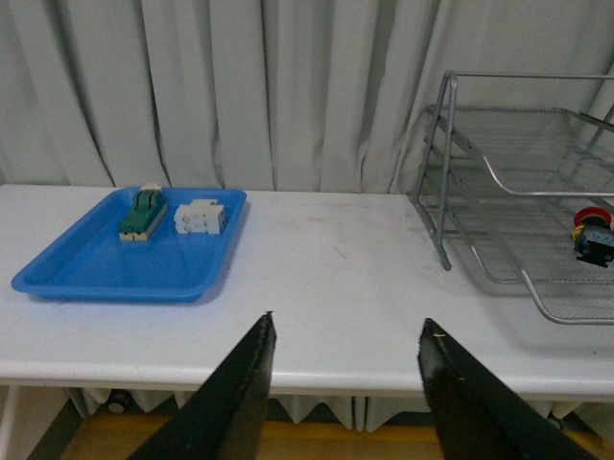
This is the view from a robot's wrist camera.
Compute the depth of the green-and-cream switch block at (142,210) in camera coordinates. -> Maybe 66.6cm.
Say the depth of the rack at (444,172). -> 58.5cm, roughly.
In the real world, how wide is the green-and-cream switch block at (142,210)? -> Roughly 5.7cm.
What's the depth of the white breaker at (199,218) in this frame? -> The depth is 63.8cm.
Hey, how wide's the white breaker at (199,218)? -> Maybe 8.2cm.
